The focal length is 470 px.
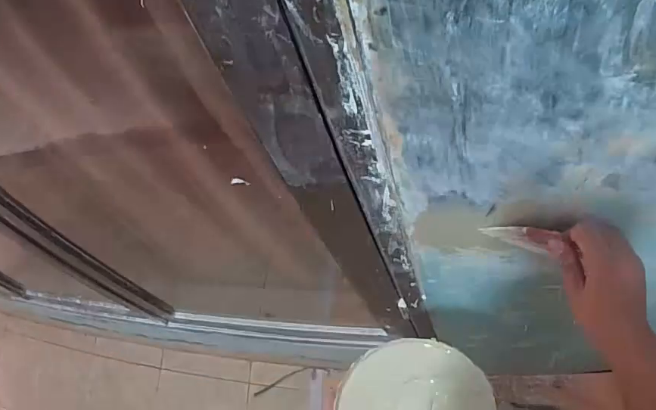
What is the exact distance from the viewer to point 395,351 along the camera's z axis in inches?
16.83

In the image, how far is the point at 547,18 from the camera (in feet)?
0.767

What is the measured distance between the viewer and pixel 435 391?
1.316 ft

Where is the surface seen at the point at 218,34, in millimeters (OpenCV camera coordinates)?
(-83, -120, 311)

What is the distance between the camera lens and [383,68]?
0.990 feet

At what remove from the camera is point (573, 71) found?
264 millimetres

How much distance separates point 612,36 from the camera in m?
0.229

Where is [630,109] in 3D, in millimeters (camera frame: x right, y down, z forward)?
(212, -73, 277)

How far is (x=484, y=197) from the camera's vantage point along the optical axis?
0.421 metres

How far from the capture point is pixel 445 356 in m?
0.409

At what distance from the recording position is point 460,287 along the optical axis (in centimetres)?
63.4
